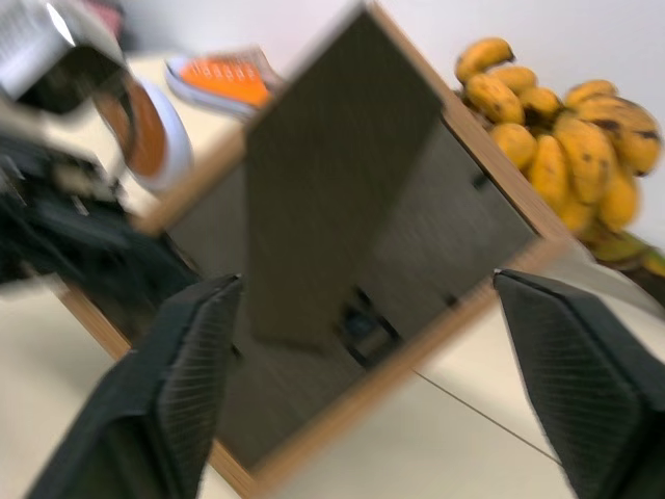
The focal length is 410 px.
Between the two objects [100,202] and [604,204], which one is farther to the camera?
[604,204]

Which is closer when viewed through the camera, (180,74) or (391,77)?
(391,77)

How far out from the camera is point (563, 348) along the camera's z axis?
0.073 meters

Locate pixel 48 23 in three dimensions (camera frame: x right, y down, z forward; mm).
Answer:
(-105, -84, 151)

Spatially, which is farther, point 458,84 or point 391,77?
point 458,84

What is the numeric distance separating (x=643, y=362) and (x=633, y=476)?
0.017 m

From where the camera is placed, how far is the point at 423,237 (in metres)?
0.167

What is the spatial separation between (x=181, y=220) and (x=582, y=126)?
0.364m

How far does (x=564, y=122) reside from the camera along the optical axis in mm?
405

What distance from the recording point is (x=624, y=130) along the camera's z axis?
1.182ft

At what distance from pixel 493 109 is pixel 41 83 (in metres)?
0.402

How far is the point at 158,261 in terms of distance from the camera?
157mm

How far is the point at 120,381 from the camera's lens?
60 mm

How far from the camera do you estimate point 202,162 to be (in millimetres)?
172

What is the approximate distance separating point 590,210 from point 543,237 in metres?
0.271

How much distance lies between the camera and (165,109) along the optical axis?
0.417 meters

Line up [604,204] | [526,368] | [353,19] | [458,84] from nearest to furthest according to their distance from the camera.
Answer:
1. [526,368]
2. [353,19]
3. [604,204]
4. [458,84]

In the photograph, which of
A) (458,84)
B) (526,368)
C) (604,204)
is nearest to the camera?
(526,368)

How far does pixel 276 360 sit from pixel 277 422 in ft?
0.097

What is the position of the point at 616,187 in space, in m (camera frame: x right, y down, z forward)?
(0.262, -0.054, 0.368)

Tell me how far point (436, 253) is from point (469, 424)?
177 mm

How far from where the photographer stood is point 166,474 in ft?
0.201

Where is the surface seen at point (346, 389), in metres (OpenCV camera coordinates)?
(0.008, 0.062, 0.178)
